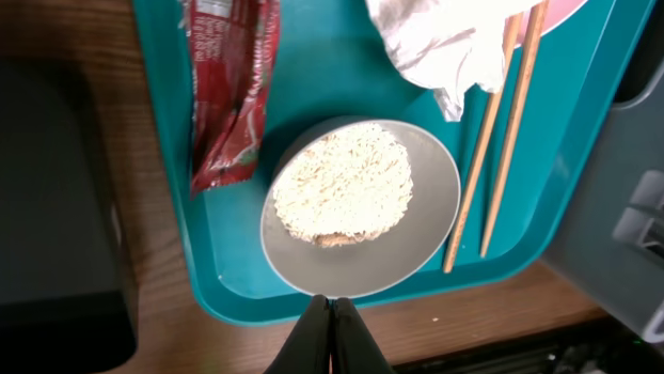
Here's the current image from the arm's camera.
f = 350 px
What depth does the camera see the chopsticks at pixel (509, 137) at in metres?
0.232
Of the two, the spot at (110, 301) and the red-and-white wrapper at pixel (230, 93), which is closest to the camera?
red-and-white wrapper at pixel (230, 93)
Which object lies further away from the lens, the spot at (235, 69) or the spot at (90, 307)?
spot at (90, 307)
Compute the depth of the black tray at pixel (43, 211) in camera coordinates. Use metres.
0.196
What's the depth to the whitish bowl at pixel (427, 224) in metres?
0.232
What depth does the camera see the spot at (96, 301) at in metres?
0.234
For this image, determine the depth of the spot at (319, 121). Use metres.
0.214
